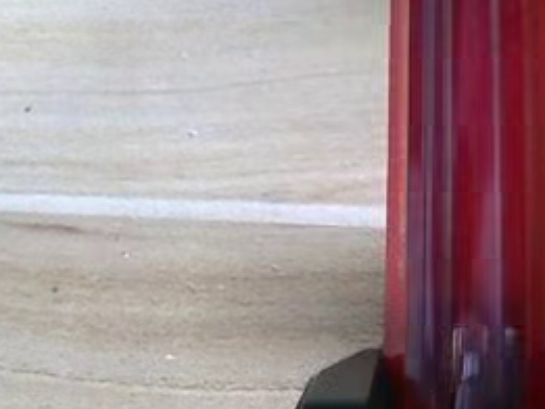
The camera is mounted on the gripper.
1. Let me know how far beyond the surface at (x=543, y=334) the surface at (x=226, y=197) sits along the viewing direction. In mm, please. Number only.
41
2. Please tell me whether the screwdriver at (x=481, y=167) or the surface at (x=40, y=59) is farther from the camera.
surface at (x=40, y=59)
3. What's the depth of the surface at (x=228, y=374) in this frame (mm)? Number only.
118
